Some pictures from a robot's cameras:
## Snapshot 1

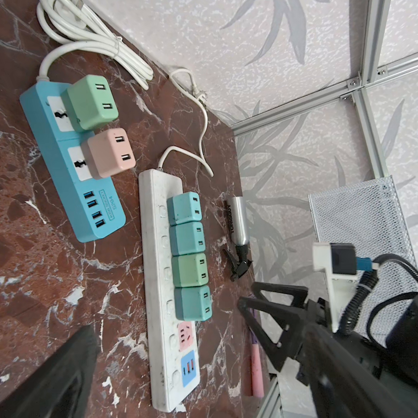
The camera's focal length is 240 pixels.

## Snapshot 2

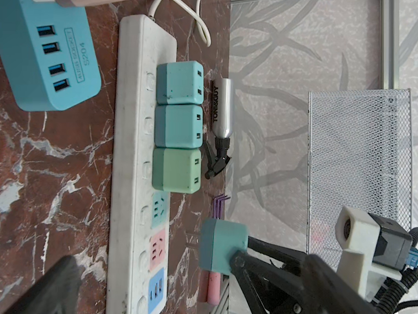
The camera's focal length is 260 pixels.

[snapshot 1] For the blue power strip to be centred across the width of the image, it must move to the right.
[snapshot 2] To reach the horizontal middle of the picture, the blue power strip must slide right.
